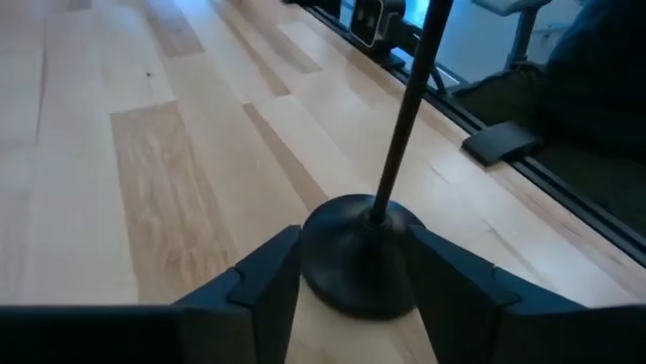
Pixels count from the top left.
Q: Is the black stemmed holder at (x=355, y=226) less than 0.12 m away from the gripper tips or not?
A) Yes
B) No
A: A
